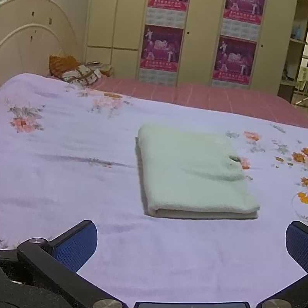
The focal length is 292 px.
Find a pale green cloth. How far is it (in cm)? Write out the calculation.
Position in the image: (196, 173)
Endpoints: (139, 170), (243, 171)
Apparent span = sqrt((243 - 139)**2 + (171 - 170)**2) = 104 px
Physical span ~ 18.6 cm
Depth = focal length * physical span / apparent span = 292 * 18.6 / 104 = 52.2 cm
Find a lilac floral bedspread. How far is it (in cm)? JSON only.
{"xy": [38, 189], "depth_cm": 42.2}
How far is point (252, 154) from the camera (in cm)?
67.8
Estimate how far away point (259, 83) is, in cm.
295.1
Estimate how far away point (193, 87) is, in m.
2.305
